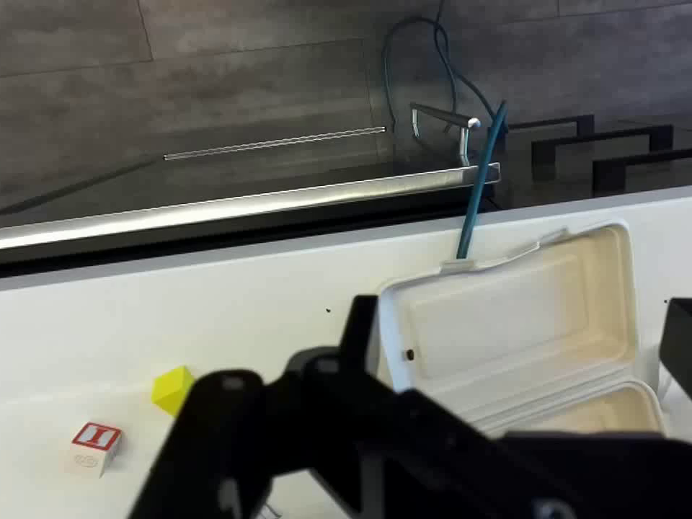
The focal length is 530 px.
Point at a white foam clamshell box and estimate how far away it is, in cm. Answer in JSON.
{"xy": [513, 325], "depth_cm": 46.8}
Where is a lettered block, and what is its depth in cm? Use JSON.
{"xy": [96, 440], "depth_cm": 45.0}
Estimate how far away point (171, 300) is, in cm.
43.5
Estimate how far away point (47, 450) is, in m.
0.466
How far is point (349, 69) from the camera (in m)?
1.229
